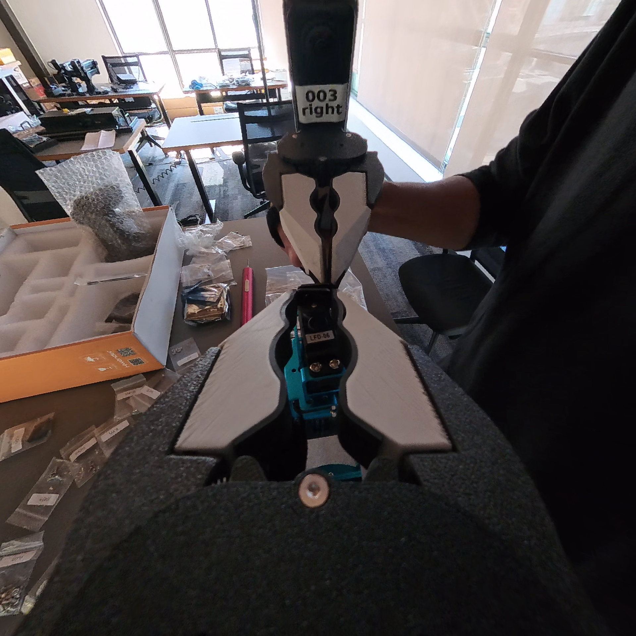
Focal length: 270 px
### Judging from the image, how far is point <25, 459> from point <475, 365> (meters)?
0.54 metres

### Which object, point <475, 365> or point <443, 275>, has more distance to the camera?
point <443, 275>

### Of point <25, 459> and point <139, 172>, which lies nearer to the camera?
point <25, 459>

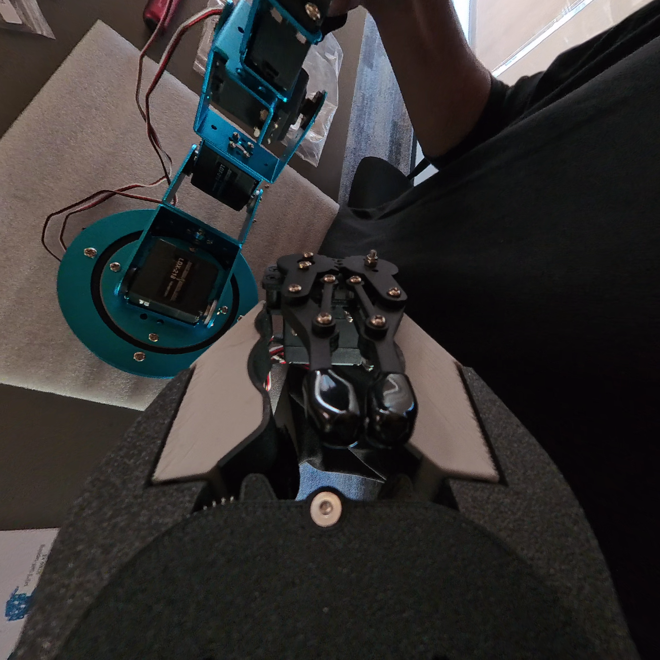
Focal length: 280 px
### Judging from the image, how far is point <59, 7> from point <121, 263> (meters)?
0.25 metres

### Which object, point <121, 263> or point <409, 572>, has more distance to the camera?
point <121, 263>

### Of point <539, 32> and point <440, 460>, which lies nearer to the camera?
point <440, 460>

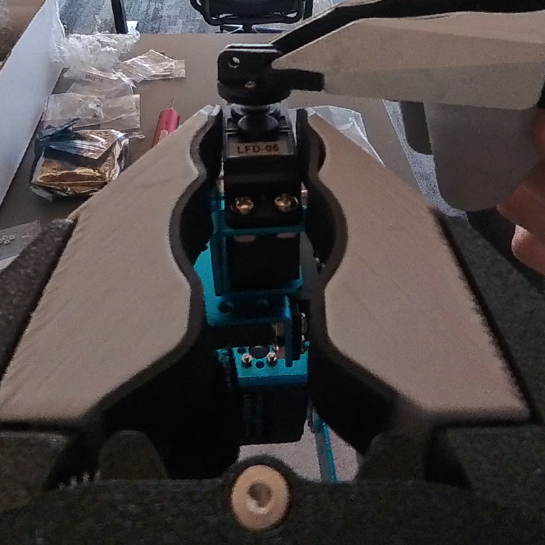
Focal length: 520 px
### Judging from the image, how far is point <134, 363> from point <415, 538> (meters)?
0.04 metres

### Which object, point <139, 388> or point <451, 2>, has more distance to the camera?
point <451, 2>

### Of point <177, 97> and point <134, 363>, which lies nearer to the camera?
point <134, 363>

